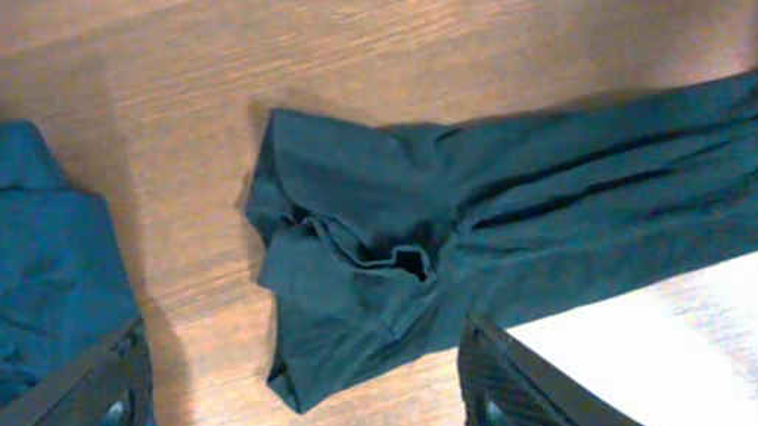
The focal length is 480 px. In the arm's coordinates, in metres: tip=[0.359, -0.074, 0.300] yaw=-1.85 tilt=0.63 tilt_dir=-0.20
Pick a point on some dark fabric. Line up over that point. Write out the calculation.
Dark fabric: at (508, 220)
Going straight down, the gripper lands at: (327, 276)
Offset right in the picture ≈ 0.146 m
Offset up in the picture ≈ 0.046 m
Picture right, in the arm's axes = (cos(yaw), sin(yaw)) = (cos(-1.85), sin(-1.85)) = (-0.276, -0.961)
Picture up, in the arm's axes = (-sin(yaw), cos(yaw)) = (0.961, -0.276)
Move = offset right · picture right + offset up · picture up = 0.146 · (-0.276, -0.961) + 0.046 · (0.961, -0.276) = (0.004, -0.153) m
New position = tip + move = (0.359, -0.074) + (0.004, -0.153) = (0.363, -0.227) m
Distance to move = √(0.004² + (-0.153)²) = 0.153 m
Lined up before the move (within 0.02 m)? 0.153 ≥ 0.02, so no
